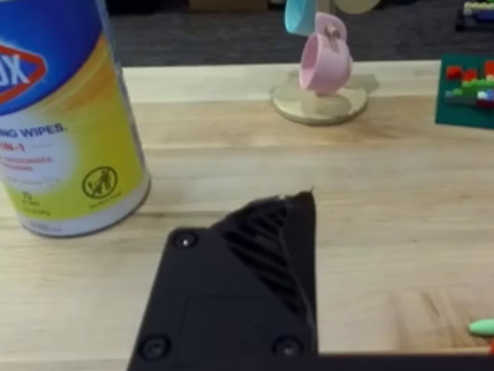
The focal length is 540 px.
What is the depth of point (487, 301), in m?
0.36
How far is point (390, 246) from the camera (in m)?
0.41
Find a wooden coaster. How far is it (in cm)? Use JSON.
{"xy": [308, 108], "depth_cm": 55.5}
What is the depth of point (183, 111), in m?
0.57
